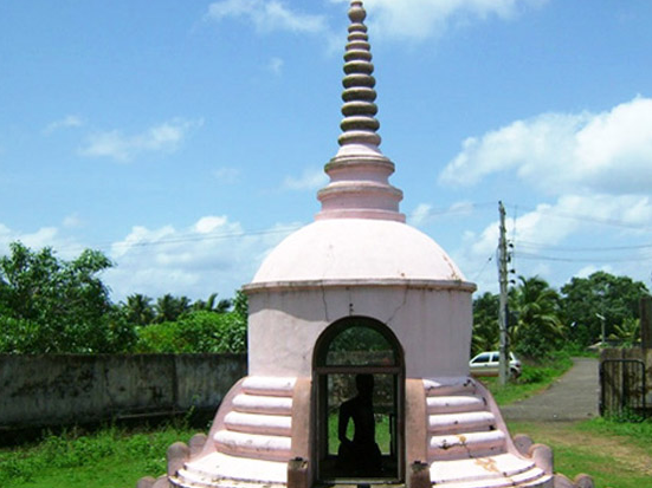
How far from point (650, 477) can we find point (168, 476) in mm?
7875

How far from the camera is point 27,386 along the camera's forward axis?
1554 cm

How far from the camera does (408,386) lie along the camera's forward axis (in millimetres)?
7591

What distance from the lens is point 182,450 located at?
8549 mm

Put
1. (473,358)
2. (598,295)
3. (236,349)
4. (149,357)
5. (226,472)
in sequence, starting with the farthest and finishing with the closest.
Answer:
(598,295)
(473,358)
(236,349)
(149,357)
(226,472)

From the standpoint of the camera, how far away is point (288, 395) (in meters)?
7.87

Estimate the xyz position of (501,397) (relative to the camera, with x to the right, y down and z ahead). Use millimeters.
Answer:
(5619, 4935, 25870)

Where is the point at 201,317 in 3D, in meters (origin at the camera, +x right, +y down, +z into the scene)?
(-4.94, 2.92, 32.48)

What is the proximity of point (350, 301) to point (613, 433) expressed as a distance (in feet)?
37.8

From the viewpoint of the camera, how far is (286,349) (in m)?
8.01

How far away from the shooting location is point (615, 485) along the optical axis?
11752mm

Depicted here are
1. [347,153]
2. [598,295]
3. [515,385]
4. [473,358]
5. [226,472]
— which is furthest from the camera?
[598,295]

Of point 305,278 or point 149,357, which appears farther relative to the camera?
point 149,357

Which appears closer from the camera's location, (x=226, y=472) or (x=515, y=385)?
(x=226, y=472)

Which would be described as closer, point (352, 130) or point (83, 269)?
point (352, 130)

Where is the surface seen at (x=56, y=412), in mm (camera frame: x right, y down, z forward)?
(-5249, 3294, 15988)

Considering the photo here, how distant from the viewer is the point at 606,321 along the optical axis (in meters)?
68.5

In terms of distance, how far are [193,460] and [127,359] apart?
9.62 metres

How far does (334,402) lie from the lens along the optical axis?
18.4 metres

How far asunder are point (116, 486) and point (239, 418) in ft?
15.7

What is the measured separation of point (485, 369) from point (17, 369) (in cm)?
2223

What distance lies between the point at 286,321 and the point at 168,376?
11.2 metres

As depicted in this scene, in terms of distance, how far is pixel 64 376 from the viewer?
16.2m
